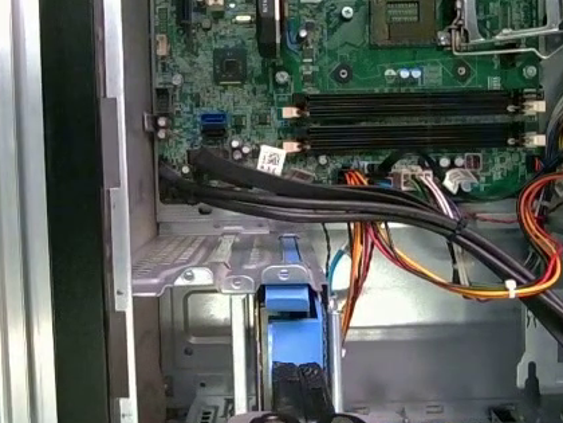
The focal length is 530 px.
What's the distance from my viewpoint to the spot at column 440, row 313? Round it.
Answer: Looks like 37 centimetres.
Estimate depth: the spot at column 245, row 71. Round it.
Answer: Depth: 33 centimetres.
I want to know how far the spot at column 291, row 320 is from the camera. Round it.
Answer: Roughly 20 centimetres from the viewpoint.
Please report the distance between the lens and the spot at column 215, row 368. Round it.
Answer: The camera is 36 centimetres from the spot at column 215, row 368.
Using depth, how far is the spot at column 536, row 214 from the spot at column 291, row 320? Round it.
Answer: Around 20 centimetres, point to point.
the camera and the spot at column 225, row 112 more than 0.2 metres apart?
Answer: Yes.
